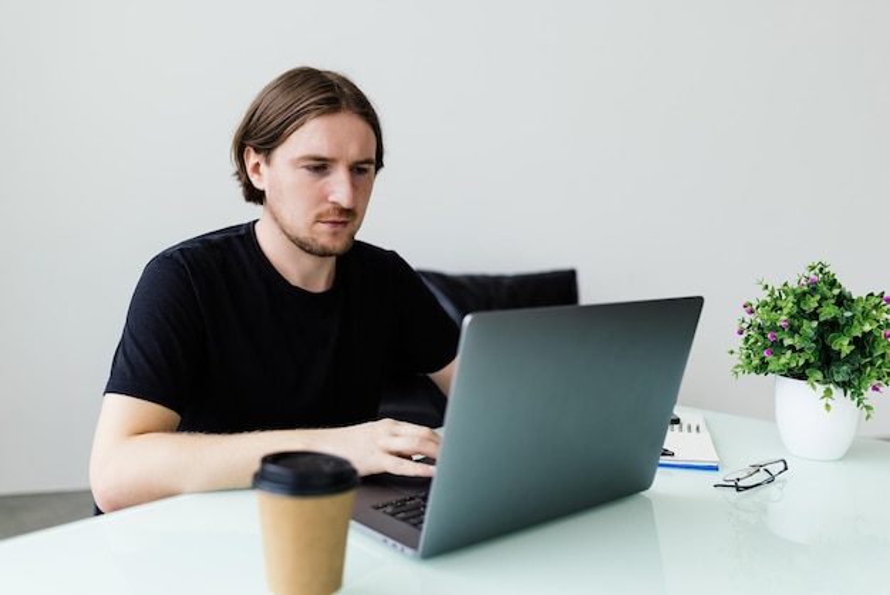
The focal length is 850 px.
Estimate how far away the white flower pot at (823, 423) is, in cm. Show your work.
Edge pixels: (774, 417), (861, 417)
Actual span ~ 14.6 cm
Span in the image = 861 - 774 = 87 px
Distance = focal length * actual span / span in the image = 850 * 14.6 / 87 = 142.6 cm
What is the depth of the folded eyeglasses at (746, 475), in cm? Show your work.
Edge pixels: (713, 487), (788, 463)
Actual span ~ 12.1 cm
Span in the image = sqrt((788 - 713)**2 + (487 - 463)**2) = 79 px
Distance = focal length * actual span / span in the image = 850 * 12.1 / 79 = 130.2 cm
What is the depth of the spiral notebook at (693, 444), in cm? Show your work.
Edge pixels: (658, 461), (720, 461)
Actual span ~ 10.4 cm
Span in the image = 720 - 658 = 62 px
Distance = focal length * actual span / span in the image = 850 * 10.4 / 62 = 142.6 cm
